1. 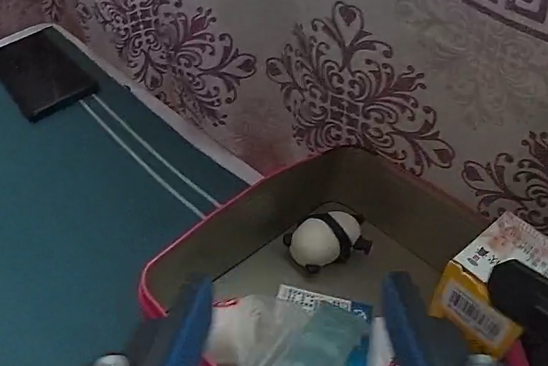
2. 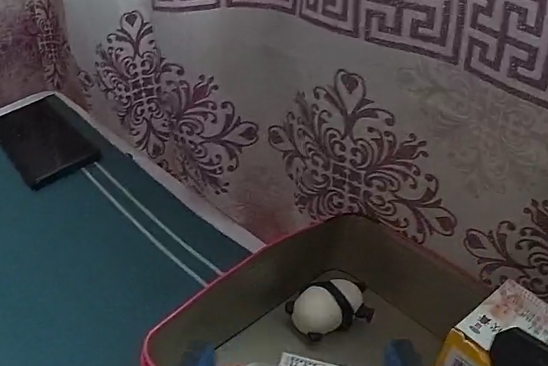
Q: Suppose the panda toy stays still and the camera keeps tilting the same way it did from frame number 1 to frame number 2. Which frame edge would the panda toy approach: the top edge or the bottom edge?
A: the bottom edge
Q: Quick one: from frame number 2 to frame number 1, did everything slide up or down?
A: up
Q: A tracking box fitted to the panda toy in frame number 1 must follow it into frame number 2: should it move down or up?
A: down
